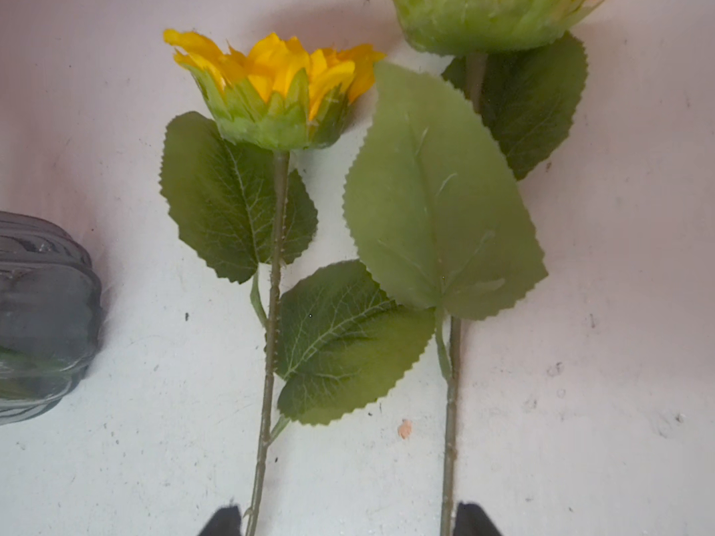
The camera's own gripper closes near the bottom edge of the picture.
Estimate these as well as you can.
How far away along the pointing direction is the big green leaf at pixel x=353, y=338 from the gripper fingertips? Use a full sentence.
Projected onto the approach axis, the distance from the fingertips to the big green leaf at pixel x=353, y=338 comes to 8.7cm.
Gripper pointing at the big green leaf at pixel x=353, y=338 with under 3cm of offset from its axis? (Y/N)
Y
